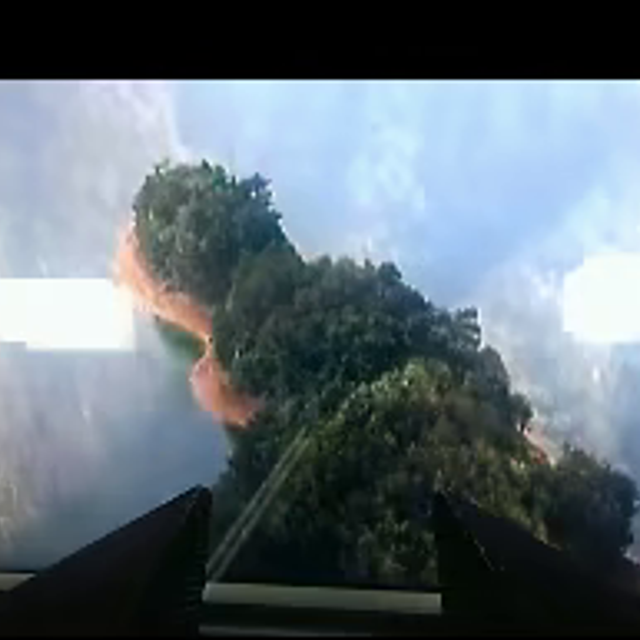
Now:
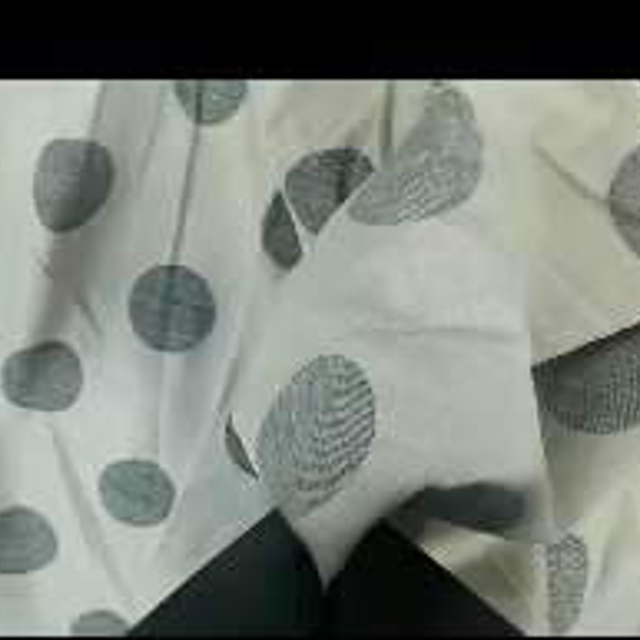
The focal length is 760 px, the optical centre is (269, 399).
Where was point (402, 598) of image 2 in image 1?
on the gripper
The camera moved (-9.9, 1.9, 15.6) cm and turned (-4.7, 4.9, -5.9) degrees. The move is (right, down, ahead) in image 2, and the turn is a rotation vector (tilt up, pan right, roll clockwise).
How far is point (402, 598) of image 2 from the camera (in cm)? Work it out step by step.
Same point in image 1: it moves with the camera, so can't triangulate
Depth by eye ~ 11.5 cm
